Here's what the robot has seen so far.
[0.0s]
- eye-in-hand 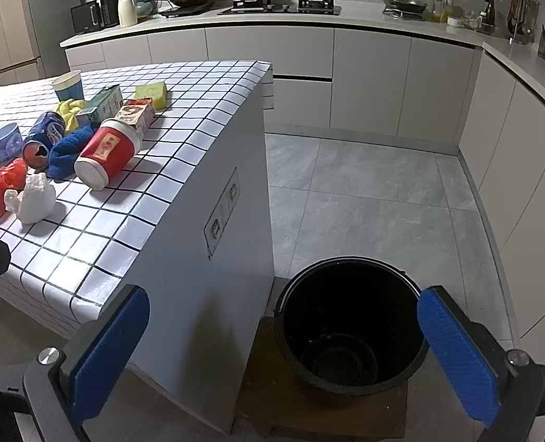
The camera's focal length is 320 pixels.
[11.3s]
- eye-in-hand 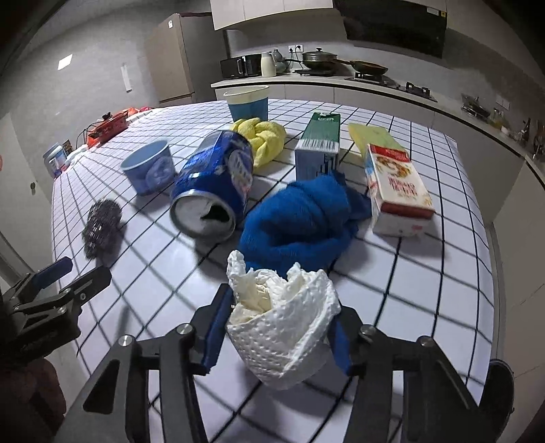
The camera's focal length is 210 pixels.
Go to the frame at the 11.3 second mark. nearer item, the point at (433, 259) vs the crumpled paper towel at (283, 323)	crumpled paper towel at (283, 323)
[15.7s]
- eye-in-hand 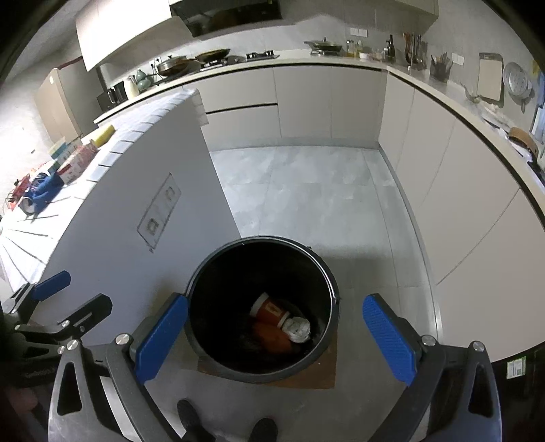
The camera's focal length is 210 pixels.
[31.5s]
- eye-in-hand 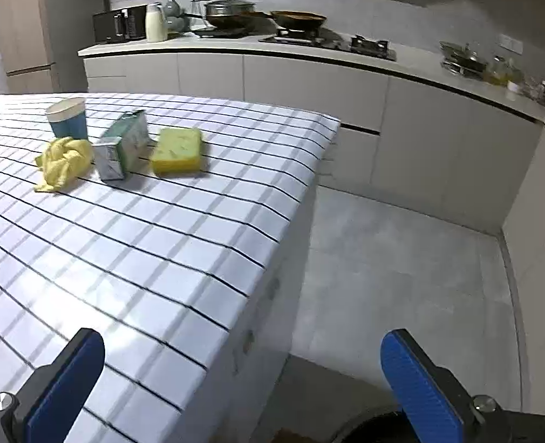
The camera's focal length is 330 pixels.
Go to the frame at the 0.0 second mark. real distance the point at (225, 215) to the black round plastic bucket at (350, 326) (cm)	34
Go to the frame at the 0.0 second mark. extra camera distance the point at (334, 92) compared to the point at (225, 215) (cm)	112
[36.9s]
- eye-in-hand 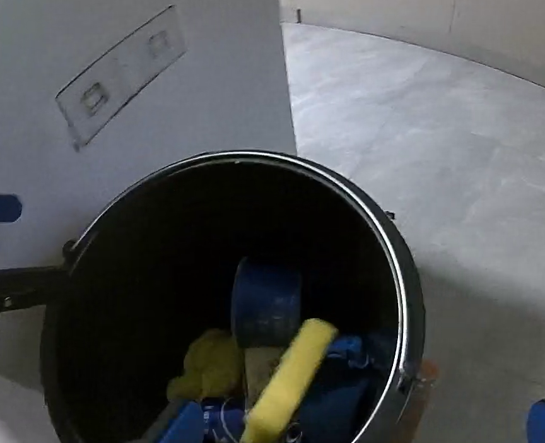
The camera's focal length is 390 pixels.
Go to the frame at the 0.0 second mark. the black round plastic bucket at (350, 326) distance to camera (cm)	63
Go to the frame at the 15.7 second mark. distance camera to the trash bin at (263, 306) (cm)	47
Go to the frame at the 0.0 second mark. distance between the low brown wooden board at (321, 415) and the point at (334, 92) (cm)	168
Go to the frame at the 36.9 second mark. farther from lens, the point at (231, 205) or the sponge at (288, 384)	point at (231, 205)
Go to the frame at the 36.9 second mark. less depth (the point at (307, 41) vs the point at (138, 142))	point at (138, 142)
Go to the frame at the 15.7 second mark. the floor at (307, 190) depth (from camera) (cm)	138
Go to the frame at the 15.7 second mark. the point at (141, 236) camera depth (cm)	39
